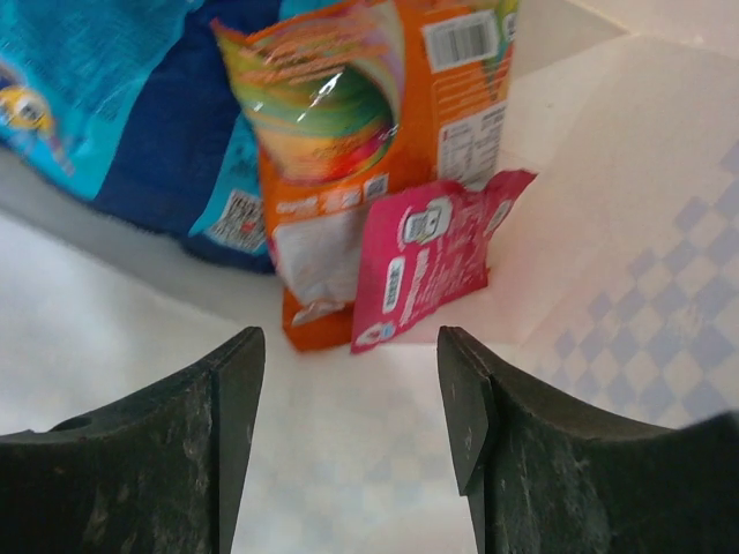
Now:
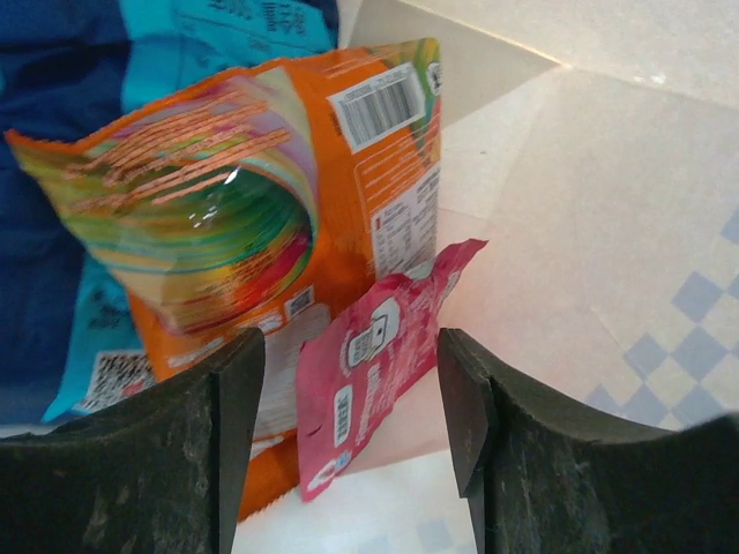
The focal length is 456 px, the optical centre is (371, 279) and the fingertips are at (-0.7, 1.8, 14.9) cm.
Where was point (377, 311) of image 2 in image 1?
[432, 202]
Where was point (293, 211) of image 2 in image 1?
[382, 108]
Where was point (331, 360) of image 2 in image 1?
[391, 229]
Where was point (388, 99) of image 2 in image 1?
[468, 36]
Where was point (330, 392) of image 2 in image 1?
[386, 258]
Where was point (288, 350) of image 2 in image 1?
[361, 228]
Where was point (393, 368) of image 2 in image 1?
[439, 261]
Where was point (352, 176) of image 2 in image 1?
[430, 90]
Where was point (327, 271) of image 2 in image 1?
[400, 166]
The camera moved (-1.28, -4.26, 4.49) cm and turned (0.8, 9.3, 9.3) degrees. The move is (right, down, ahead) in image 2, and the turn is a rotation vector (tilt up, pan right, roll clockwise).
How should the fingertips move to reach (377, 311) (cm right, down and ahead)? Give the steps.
Match in image 1: (432, 202)
Lens distortion: small
With the camera's turn undone = (432, 202) rotated by (-0.8, -9.3, -9.3) degrees = (345, 206)
Shift in y = 206 - 311 = -105 px
Pixels from centre = 206 - 279 = -73 px
Depth = (focal length × move down - pixels from centre × move ahead) / shift = (456 × (-4.26) - (-73) × 4.49) / (-105) = (-1942.56 - (-327.77)) / (-105) = -1614.79 / (-105) = 15.4 cm
Right of the camera = (x - centre x) × depth / focal length = (377 - 371) × 15.4 / 456 = 0.2 cm
Down from the camera = (y - centre y) × depth / focal length = (311 - 279) × 15.4 / 456 = 1.1 cm
Offset = (right, down, depth) - fingertips = (0.2, 1.1, 15.4) - (-0.7, 1.8, 14.9) = (0.9, -0.7, 0.5) cm
If I closed now, would that point be between the fingertips? maybe
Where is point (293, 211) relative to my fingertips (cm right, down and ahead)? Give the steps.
Match in image 1: (382, 108)
Lens distortion: small
With the camera's turn undone = (382, 108) rotated by (-0.8, -9.3, -9.3) degrees = (280, 119)
Shift in y = 119 - 211 = -92 px
Pixels from centre = 119 - 279 = -160 px
Depth = (focal length × move down - pixels from centre × move ahead) / shift = (456 × (-4.26) - (-160) × 4.49) / (-92) = (-1942.56 - (-718.4)) / (-92) = -1224.16 / (-92) = 13.3 cm
Right of the camera = (x - centre x) × depth / focal length = (293 - 371) × 13.3 / 456 = -2.3 cm
Down from the camera = (y - centre y) × depth / focal length = (211 - 279) × 13.3 / 456 = -2.0 cm
Offset = (right, down, depth) - fingertips = (-2.3, -2.0, 13.3) - (-0.7, 1.8, 14.9) = (-1.6, -3.8, -1.6) cm
If I closed now, would that point be between the fingertips? no
